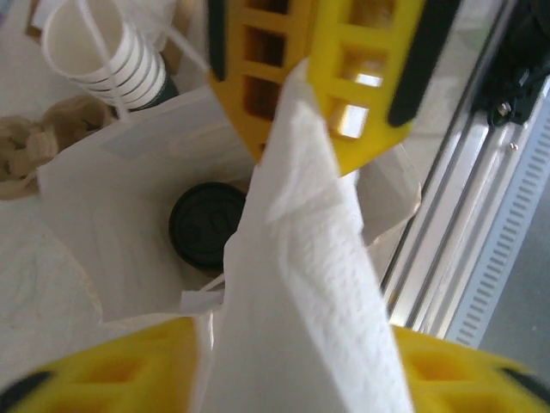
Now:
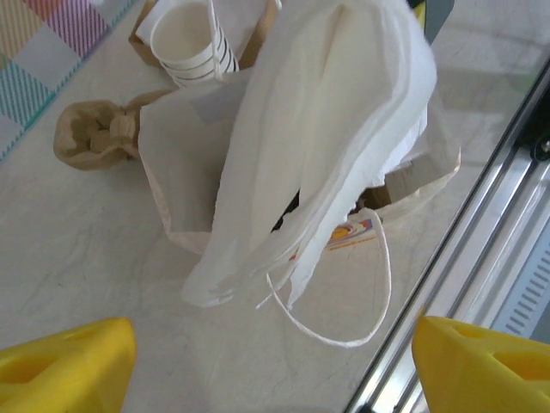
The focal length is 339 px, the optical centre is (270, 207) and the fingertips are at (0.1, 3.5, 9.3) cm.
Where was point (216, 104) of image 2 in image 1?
[133, 143]
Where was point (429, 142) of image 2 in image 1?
[384, 163]
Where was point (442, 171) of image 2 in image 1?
[402, 203]
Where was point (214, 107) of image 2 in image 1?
[132, 145]
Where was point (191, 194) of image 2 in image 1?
[128, 242]
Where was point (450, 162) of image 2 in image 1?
[410, 195]
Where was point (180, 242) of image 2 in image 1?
[118, 327]
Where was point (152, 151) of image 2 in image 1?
[64, 213]
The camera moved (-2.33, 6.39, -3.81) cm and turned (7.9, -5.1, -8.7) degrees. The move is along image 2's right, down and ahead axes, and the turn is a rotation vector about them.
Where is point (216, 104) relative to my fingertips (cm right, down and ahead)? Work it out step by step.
Same point in image 1: (133, 143)
Lens distortion: small
Without the rotation = (133, 143) rotated by (-7.9, 5.1, 8.7) degrees = (176, 175)
Parallax in y = 175 - 104 = 71 px
Pixels from centre = 175 - 207 = -32 px
Depth = (focal length × move down - pixels from centre × move ahead) / parallax = (339 × 6.39 - (-32) × (-3.81)) / 71 = (2166.21 - 121.92) / 71 = 2044.29 / 71 = 28.8 cm
Right of the camera = (x - centre x) × depth / focal length = (216 - 270) × 28.8 / 339 = -4.6 cm
Down from the camera = (y - centre y) × depth / focal length = (104 - 207) × 28.8 / 339 = -8.8 cm
Offset = (right, down, depth) - fingertips = (-4.6, -8.8, 28.8) - (0.1, 3.5, 9.3) = (-4.7, -12.3, 19.5) cm
If I closed now, would that point be between the fingertips? no
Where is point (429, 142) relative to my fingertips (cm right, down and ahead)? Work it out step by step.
Same point in image 1: (384, 163)
Lens distortion: small
Without the rotation = (384, 163) rotated by (-7.9, 5.1, 8.7) degrees = (420, 230)
Parallax in y = 230 - 142 = 88 px
Pixels from centre = 230 - 207 = 23 px
Depth = (focal length × move down - pixels from centre × move ahead) / parallax = (339 × 6.39 - 23 × (-3.81)) / 88 = (2166.21 - (-87.63)) / 88 = 2253.84 / 88 = 25.6 cm
Right of the camera ≈ 12.2 cm
Down from the camera ≈ -5.0 cm
Offset = (right, down, depth) - fingertips = (12.2, -5.0, 25.6) - (0.1, 3.5, 9.3) = (12.1, -8.5, 16.3) cm
If I closed now, would that point be between the fingertips? no
